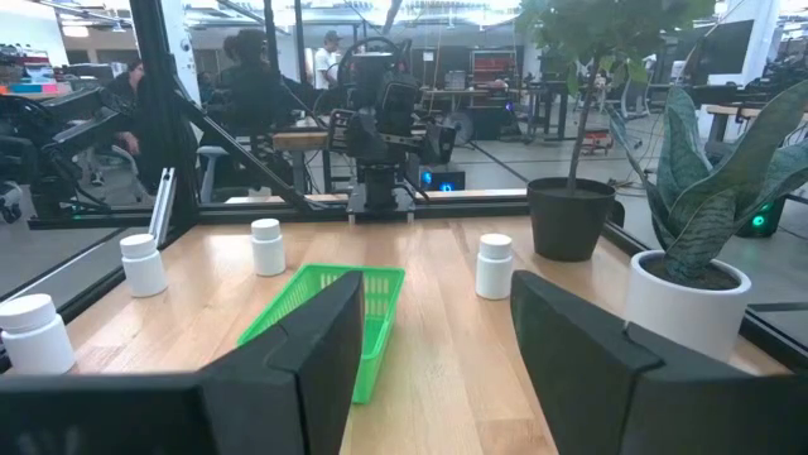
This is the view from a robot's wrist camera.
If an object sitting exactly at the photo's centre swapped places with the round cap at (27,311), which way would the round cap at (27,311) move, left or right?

Right

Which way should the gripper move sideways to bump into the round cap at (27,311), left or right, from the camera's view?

Left

